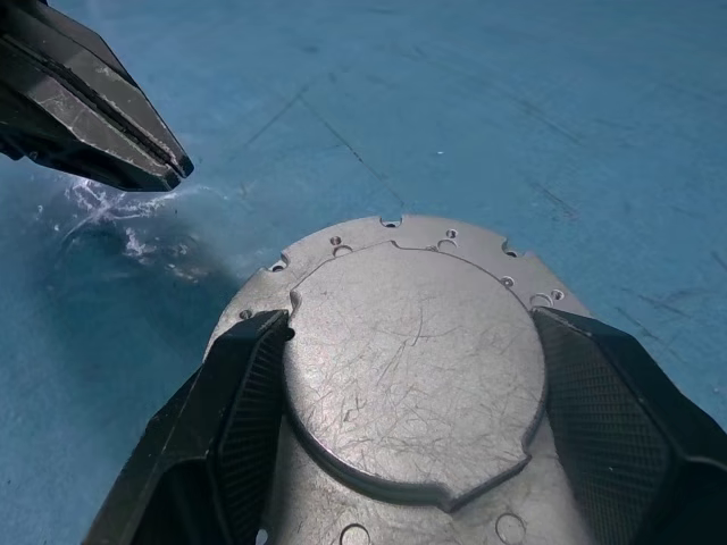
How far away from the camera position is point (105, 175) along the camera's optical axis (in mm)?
108

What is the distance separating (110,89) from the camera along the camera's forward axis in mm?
103

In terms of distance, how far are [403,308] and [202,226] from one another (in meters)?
0.131

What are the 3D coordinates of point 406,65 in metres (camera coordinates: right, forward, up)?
(0.028, 0.271, 0.126)

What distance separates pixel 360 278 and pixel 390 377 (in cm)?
2.7

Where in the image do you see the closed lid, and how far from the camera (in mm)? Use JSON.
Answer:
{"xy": [414, 362], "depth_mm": 92}

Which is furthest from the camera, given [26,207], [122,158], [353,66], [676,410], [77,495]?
[353,66]

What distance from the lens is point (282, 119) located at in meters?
0.246

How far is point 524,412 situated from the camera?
85 millimetres

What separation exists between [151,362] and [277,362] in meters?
0.089

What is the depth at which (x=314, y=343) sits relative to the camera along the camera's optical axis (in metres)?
0.097

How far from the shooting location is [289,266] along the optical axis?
11.7 centimetres

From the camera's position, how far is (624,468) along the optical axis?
2.67 inches

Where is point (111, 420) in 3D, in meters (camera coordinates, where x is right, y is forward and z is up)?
(-0.082, 0.144, -0.049)

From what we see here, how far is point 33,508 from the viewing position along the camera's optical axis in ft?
0.421

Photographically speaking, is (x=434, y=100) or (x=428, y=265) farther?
(x=434, y=100)

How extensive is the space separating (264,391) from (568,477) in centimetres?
5.9

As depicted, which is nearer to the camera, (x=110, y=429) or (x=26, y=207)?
(x=110, y=429)
